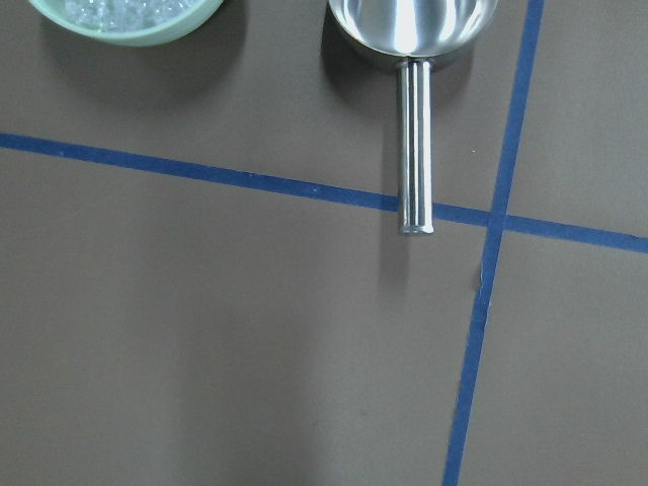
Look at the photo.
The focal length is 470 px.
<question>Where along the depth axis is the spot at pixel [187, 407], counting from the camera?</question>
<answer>The spot at pixel [187, 407] appears at a camera distance of 31.1 centimeters.</answer>
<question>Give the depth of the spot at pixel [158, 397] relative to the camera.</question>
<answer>The picture puts the spot at pixel [158, 397] at a depth of 31.1 centimeters.</answer>
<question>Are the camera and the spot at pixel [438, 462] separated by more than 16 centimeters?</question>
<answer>yes</answer>
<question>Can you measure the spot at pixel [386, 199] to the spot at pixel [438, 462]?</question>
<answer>The distance separating the spot at pixel [386, 199] and the spot at pixel [438, 462] is roughly 17.5 centimeters.</answer>
